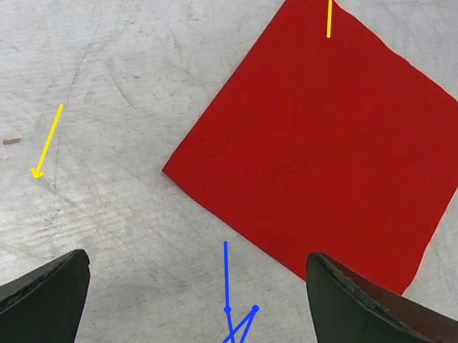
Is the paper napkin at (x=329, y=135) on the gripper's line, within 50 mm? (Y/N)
N
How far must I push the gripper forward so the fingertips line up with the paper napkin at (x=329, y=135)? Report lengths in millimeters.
161 mm
